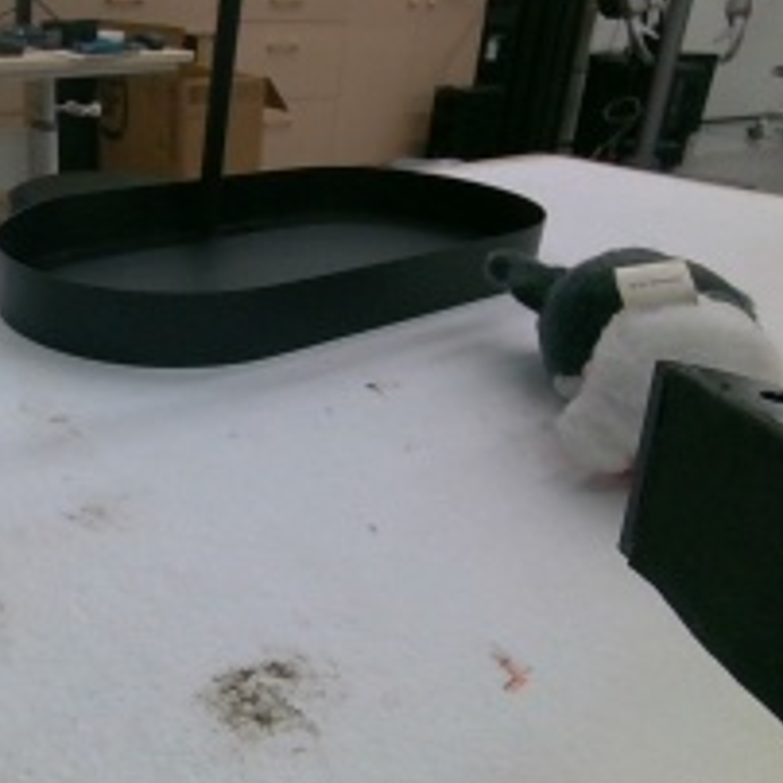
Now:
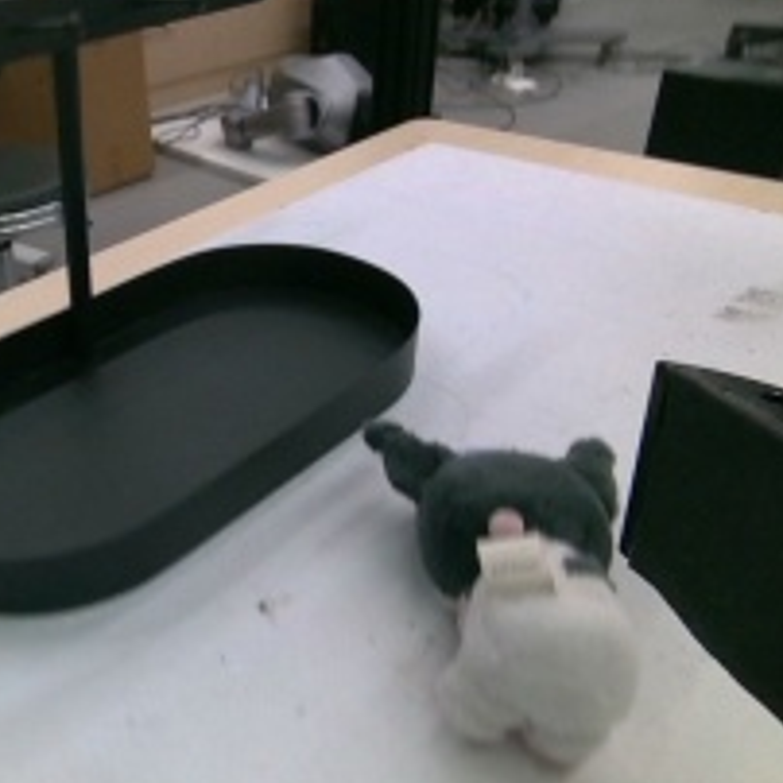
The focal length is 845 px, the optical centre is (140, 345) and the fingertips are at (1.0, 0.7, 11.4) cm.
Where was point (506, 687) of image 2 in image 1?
[639, 389]
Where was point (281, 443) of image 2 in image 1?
[400, 266]
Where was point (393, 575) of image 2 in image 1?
[507, 383]
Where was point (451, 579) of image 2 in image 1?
[574, 355]
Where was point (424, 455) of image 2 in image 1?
[549, 271]
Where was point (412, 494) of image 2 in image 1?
[535, 304]
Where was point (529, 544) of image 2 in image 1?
[670, 267]
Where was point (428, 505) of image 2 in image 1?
[555, 297]
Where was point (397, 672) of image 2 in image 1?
[509, 438]
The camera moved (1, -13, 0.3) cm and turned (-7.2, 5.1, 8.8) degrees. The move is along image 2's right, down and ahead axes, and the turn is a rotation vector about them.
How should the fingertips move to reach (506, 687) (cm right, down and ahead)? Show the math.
Match in image 1: (639, 389)
Lens distortion: small
Without the rotation = (639, 389) rotated by (7.2, -5.1, -8.8) degrees = (538, 215)
Shift in y = 215 − 687 = -472 px
Pixels from centre = 215 − 345 = -130 px
Depth = (focal length × move down − pixels from centre × move ahead) ÷ shift = (845 × (-13) − (-130) × 0.3) ÷ (-472) = (-10985 − (-39)) ÷ (-472) = -10946 ÷ (-472) = 23.2 cm
Right of the camera = (x − centre x) × depth ÷ focal length = (506 − 140) × 23.2 ÷ 845 = 10.0 cm
Down from the camera = (y − centre y) × depth ÷ focal length = (687 − 345) × 23.2 ÷ 845 = 9.4 cm
From the fingertips = (right, down, depth) − fingertips = (10.0, 9.4, 23.2) − (1.0, 0.7, 11.4) = (9.0, 8.7, 11.8) cm
Would closing now pinch that exact spot? no
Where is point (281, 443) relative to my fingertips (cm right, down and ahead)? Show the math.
Match in image 1: (400, 266)
Lens distortion: small
Without the rotation = (400, 266) rotated by (7.2, -5.1, -8.8) degrees = (302, 127)
Shift in y = 127 − 443 = -316 px
Pixels from centre = 127 − 345 = -218 px
Depth = (focal length × move down − pixels from centre × move ahead) ÷ shift = (845 × (-13) − (-218) × 0.3) ÷ (-316) = (-10985 − (-65.4)) ÷ (-316) = -10919.6 ÷ (-316) = 34.6 cm
Right of the camera = (x − centre x) × depth ÷ focal length = (281 − 140) × 34.6 ÷ 845 = 5.8 cm
Down from the camera = (y − centre y) × depth ÷ focal length = (443 − 345) × 34.6 ÷ 845 = 4.0 cm
From the fingertips = (right, down, depth) − fingertips = (5.8, 4.0, 34.6) − (1.0, 0.7, 11.4) = (4.8, 3.3, 23.2) cm
Would closing now pinch that exact spot? no
